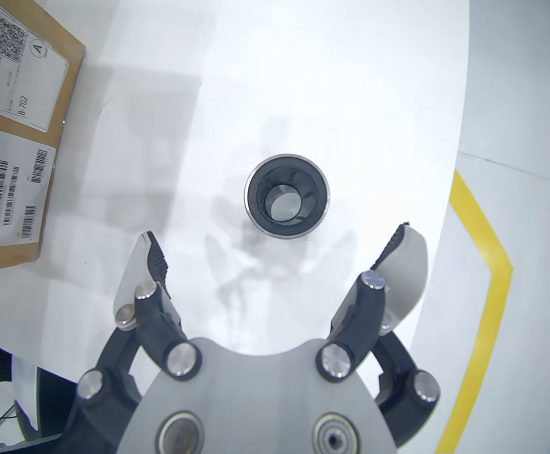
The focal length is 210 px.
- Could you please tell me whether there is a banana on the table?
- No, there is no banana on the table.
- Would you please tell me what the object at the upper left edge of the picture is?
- It is a brown cardboard box with white printed labels on it.
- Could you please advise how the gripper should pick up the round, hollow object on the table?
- Grip its outer sides gently, keeping it upright.
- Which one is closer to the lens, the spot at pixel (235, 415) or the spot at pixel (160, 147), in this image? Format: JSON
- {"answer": "spot at pixel (235, 415)"}
